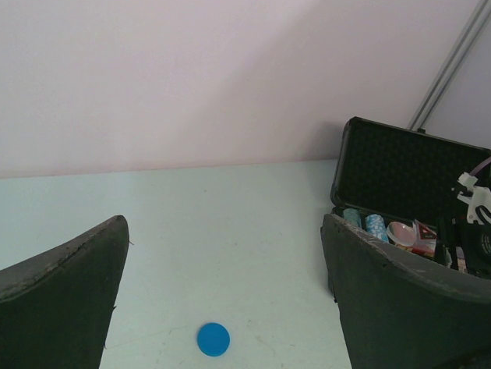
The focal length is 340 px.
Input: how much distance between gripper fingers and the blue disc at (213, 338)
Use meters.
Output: It measures 0.424m.
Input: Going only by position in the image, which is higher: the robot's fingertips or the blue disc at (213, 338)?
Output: The robot's fingertips are higher in the image.
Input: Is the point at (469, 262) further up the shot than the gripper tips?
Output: No.
